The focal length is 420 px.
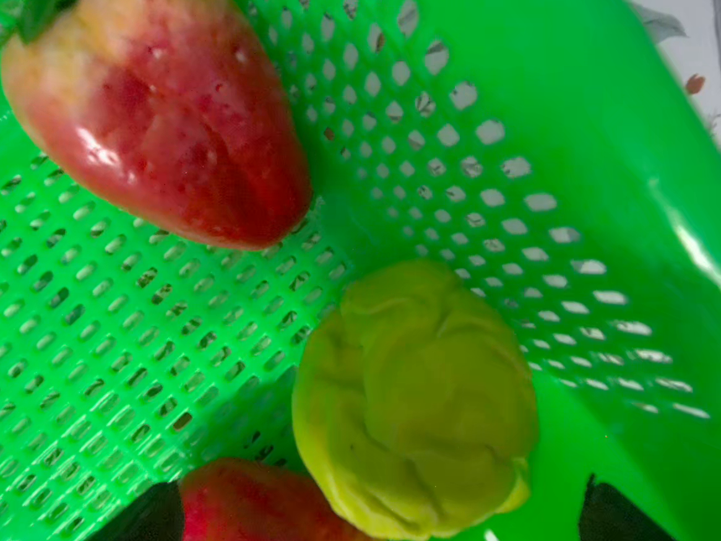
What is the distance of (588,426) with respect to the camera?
119 millimetres

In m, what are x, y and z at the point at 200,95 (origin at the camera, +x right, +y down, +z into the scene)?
(-0.036, -0.038, 0.098)

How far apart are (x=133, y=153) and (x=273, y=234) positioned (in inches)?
1.66

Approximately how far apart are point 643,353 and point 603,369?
0.058 feet

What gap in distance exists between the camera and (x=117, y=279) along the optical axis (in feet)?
0.46

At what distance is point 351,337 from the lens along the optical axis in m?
0.11

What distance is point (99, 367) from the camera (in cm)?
14.1

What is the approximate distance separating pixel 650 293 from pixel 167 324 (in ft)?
0.45

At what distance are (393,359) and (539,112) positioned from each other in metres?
0.06

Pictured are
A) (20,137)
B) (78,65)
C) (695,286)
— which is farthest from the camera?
(20,137)

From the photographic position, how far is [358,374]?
0.338 feet

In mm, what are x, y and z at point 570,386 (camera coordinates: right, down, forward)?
(61, 32, 118)

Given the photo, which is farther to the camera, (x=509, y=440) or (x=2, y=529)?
(x=2, y=529)

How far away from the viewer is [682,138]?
0.182ft

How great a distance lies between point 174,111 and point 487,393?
9.2 centimetres

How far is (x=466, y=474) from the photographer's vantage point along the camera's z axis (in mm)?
89

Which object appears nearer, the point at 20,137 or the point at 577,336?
the point at 577,336

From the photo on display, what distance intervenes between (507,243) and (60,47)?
10.1 cm

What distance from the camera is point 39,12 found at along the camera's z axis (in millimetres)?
89

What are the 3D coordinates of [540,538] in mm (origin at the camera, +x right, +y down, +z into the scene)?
(58, 80, 131)

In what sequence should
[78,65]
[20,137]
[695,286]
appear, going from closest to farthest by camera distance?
[695,286], [78,65], [20,137]

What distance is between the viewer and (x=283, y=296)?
145 millimetres

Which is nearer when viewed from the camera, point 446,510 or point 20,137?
point 446,510
